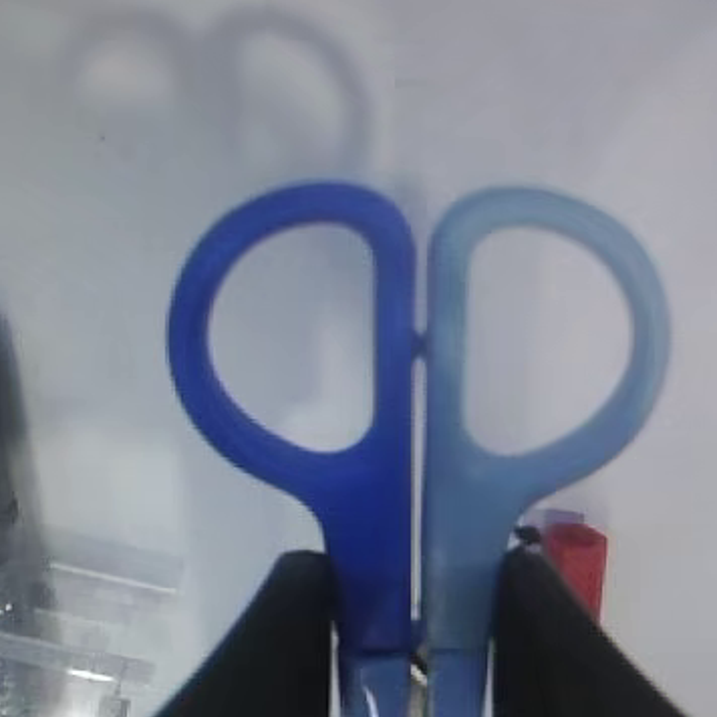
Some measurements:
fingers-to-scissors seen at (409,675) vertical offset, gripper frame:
Down 0.3 centimetres
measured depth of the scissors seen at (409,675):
11.6 centimetres
